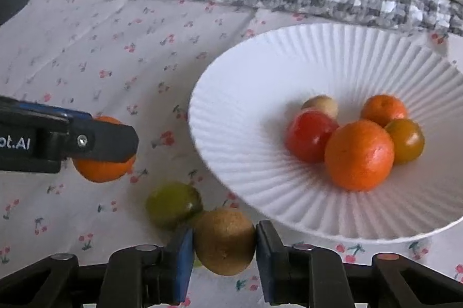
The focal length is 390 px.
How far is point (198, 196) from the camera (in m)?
0.230
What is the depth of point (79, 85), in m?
0.362
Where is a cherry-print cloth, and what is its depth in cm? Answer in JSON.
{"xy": [71, 50], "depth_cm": 41.2}
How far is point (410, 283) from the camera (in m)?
0.077
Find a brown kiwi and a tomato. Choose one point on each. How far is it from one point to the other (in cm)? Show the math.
Brown kiwi: at (225, 240), depth ≈ 12.5 cm
Tomato: at (310, 134), depth ≈ 24.1 cm
Gap across the image ≈ 6.4 cm
Depth gap = 24.1 - 12.5 = 11.6 cm
Total distance = sqrt(gap across the image^2 + depth gap^2) = sqrt(6.4^2 + 11.6^2) = 13.2 cm
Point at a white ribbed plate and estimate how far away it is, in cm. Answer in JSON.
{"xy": [329, 50], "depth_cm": 31.2}
